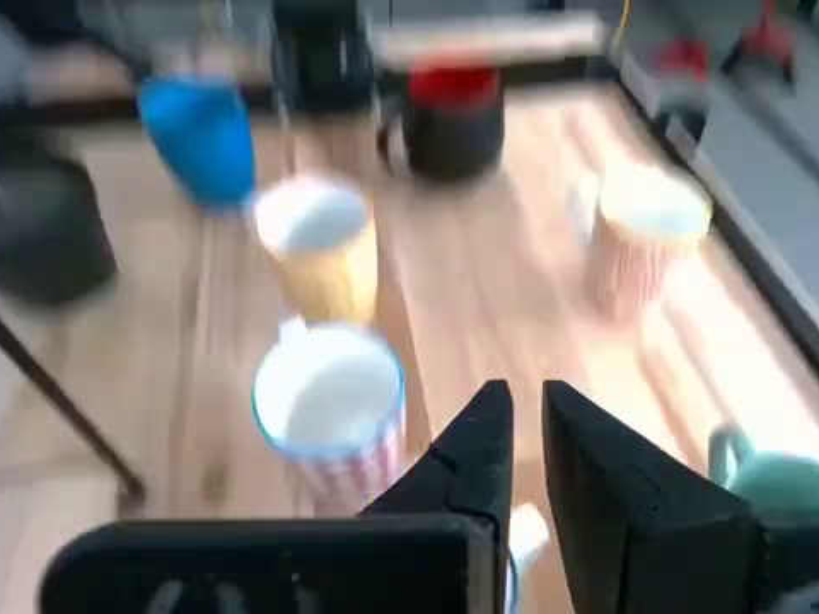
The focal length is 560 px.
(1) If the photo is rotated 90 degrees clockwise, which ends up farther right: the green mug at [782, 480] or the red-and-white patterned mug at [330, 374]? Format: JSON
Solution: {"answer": "the red-and-white patterned mug"}
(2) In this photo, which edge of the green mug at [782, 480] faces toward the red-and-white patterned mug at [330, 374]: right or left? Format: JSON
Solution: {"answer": "left"}
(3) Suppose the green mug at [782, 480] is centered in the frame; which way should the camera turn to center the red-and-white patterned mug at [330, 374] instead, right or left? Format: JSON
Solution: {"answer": "left"}
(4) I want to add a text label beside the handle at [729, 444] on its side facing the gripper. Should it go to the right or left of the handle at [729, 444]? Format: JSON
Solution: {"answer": "left"}
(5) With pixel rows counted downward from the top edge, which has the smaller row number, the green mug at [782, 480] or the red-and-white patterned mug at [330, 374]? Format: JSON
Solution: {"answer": "the red-and-white patterned mug"}
